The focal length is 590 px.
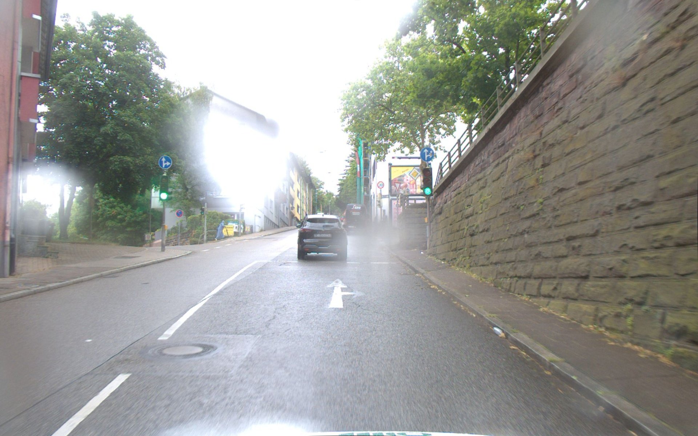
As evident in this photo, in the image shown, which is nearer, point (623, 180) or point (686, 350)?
point (686, 350)

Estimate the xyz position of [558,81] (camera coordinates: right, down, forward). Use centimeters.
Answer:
(382, -238, 1100)

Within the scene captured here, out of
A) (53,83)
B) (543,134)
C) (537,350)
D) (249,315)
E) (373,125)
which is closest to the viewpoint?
(537,350)

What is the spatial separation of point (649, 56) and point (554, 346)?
3.71m

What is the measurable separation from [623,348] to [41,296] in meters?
11.1

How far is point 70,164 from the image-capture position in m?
33.8

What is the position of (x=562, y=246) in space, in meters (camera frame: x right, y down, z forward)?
(3.33, 0.49, 9.38)

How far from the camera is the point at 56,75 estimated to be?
3053cm

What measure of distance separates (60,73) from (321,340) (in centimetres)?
2691

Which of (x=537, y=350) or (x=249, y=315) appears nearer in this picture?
(x=537, y=350)

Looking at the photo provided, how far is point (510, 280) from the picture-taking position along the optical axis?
39.1 feet

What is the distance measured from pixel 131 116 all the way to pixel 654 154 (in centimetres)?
2798

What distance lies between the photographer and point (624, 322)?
709cm

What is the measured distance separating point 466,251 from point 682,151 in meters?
9.97

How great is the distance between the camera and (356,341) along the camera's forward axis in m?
7.32

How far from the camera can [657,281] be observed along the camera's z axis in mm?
6518

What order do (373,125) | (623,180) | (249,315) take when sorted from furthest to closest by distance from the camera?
(373,125)
(249,315)
(623,180)

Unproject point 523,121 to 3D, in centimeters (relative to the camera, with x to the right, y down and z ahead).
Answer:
(376, -197, 1308)

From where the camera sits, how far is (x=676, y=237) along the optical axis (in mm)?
6266

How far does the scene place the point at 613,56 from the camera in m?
8.22

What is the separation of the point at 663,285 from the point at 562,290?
2786mm

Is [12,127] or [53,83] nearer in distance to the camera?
[12,127]

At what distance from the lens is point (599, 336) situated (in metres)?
7.27
